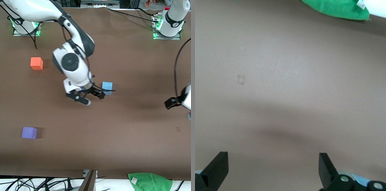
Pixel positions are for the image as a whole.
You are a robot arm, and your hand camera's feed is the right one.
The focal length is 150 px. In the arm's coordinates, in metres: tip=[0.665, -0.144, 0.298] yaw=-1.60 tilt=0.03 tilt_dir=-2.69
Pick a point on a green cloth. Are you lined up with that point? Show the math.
Green cloth: pixel (336, 8)
Spot straight below the gripper: (279, 106)
Offset right in the image: about 0.166 m
Offset up in the image: about 0.275 m
Image right, in the arm's axes = (cos(yaw), sin(yaw)) = (cos(-1.60), sin(-1.60)) = (-0.029, -1.000)
Image up, in the arm's axes = (-sin(yaw), cos(yaw)) = (1.000, -0.029)
Move = offset right * image right + offset up * image up = 0.166 * (-0.029, -1.000) + 0.275 * (1.000, -0.029) = (0.270, -0.174) m
Goal = tip + move = (0.665, -0.144) + (0.270, -0.174) = (0.935, -0.318) m
Length of the move = sqrt(0.270^2 + (-0.174)^2) = 0.321 m
Lined up (within 0.02 m)? 0.321 >= 0.02, so no
